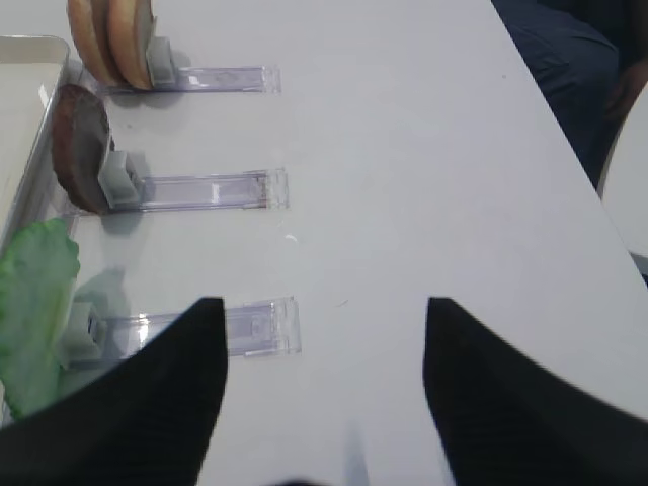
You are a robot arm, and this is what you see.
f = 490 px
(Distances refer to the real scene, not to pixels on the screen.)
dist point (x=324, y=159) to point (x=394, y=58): 6.9 in.
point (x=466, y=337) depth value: 3.8 in.
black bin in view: No.
